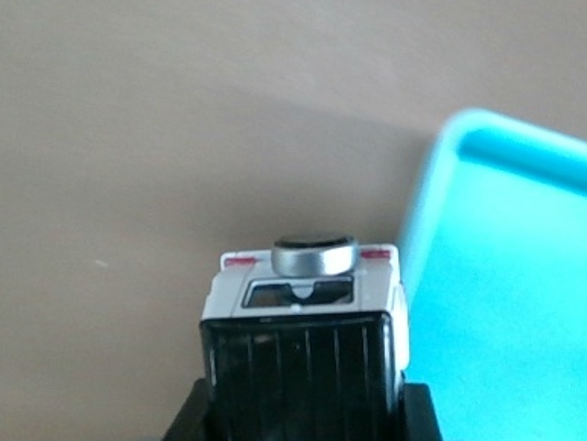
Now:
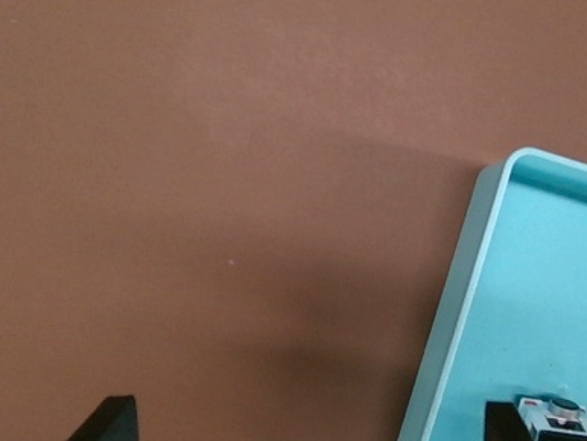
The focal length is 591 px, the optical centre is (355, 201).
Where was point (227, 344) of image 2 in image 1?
[98, 366]
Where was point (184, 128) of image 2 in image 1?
[33, 82]
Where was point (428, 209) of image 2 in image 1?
[360, 193]
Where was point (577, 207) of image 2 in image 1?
[560, 193]
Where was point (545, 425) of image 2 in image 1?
out of view
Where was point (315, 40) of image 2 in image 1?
out of view
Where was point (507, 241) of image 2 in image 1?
[465, 237]
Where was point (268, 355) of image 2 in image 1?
[151, 380]
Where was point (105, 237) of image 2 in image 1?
out of view
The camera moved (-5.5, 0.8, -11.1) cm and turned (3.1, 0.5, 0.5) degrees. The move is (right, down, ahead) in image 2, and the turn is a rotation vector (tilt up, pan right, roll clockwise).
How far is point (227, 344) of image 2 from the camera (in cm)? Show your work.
Match in image 1: (98, 366)
Lens distortion: small
With the camera's turn undone = (98, 366) rotated by (-3.1, -0.5, -0.5) degrees = (89, 404)
Shift in x = 89 - 227 = -138 px
Pixels from centre = 89 - 355 = -266 px
Depth = (focal length * move right - pixels from centre * move ahead) / shift = (591 * (-5.5) - (-266) * (-11.1)) / (-138) = (-3250.5 - 2952.6) / (-138) = -6203.1 / (-138) = 45.0 cm
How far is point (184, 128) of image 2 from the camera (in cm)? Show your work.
Match in image 1: (33, 82)
Lens distortion: small
With the camera's turn undone = (33, 82) rotated by (-3.1, -0.5, -0.5) degrees = (28, 117)
Shift in x = 28 - 184 = -156 px
Pixels from centre = 28 - 355 = -327 px
Depth = (focal length * move right - pixels from centre * move ahead) / shift = (591 * (-5.5) - (-327) * (-11.1)) / (-156) = (-3250.5 - 3629.7) / (-156) = -6880.2 / (-156) = 44.1 cm
